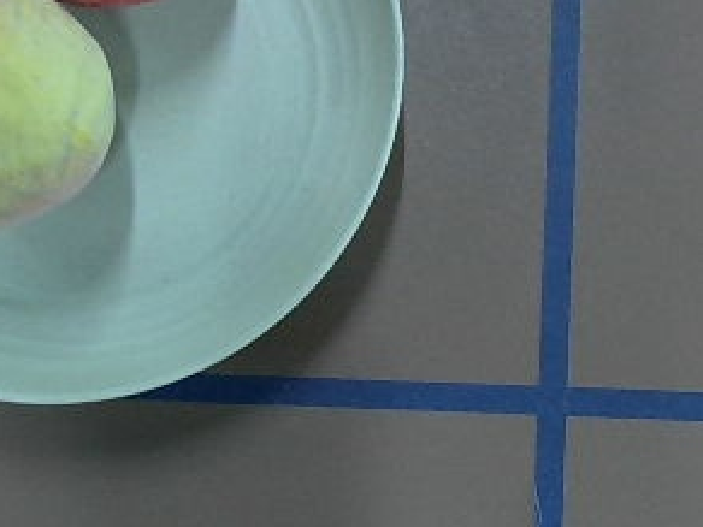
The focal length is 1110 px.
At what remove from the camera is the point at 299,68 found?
405 millimetres

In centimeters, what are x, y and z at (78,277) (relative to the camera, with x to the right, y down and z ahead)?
(-9.6, 0.6, 40.0)

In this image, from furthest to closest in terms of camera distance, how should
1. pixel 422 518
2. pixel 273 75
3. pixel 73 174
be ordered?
pixel 273 75 → pixel 422 518 → pixel 73 174

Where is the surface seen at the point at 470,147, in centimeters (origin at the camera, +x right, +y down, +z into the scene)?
(4.3, -4.1, 40.4)

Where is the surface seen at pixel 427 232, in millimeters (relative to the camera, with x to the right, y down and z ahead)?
(27, -11, 400)

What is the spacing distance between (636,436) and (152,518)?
6.81 inches

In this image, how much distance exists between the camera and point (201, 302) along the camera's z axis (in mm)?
389

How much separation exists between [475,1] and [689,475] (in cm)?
18.7

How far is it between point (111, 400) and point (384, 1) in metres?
0.169

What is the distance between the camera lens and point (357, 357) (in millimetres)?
394

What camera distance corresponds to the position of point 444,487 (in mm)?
384

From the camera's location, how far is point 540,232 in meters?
0.397

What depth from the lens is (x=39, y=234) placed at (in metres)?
0.404

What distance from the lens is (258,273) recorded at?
0.386 metres

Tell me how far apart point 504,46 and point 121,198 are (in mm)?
148

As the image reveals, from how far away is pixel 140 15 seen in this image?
41.5cm

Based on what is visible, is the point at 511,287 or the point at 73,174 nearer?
the point at 73,174

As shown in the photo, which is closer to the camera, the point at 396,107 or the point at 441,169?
the point at 396,107

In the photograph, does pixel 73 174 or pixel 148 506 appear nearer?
pixel 73 174

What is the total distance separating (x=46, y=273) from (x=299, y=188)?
0.311ft

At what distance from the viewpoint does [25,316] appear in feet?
1.300

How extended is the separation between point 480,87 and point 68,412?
18.8 cm

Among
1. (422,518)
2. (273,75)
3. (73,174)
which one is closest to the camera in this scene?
(73,174)
